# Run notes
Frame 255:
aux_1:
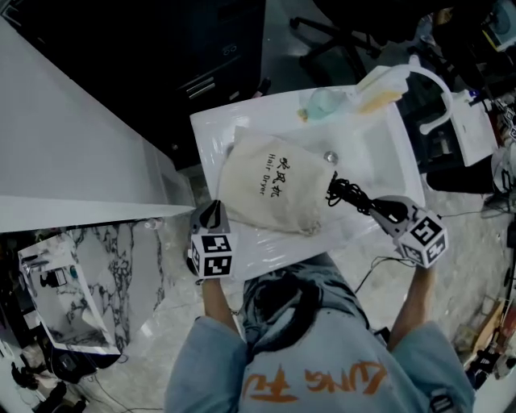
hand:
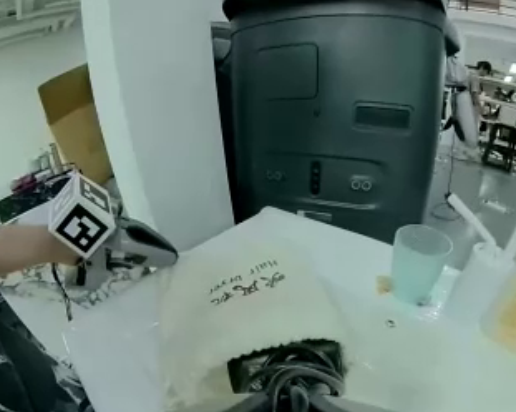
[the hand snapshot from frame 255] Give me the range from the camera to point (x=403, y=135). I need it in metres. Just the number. 0.51
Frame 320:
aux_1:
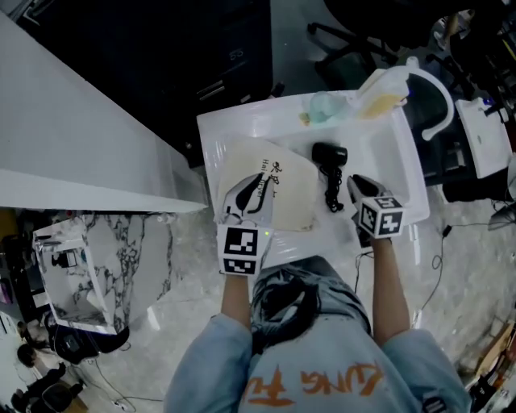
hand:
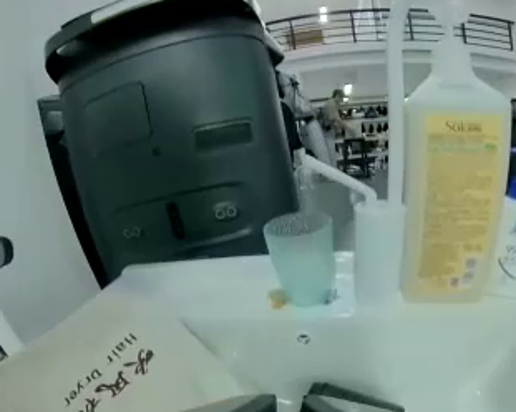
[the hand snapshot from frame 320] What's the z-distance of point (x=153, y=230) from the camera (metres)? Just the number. 0.58
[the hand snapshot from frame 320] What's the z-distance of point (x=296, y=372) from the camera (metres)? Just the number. 0.27
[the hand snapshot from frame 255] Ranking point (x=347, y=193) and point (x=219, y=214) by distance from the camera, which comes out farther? point (x=219, y=214)
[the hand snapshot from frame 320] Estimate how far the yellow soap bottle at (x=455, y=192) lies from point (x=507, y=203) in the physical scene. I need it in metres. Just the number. 0.07
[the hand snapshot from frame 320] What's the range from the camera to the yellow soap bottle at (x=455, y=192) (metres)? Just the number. 0.19
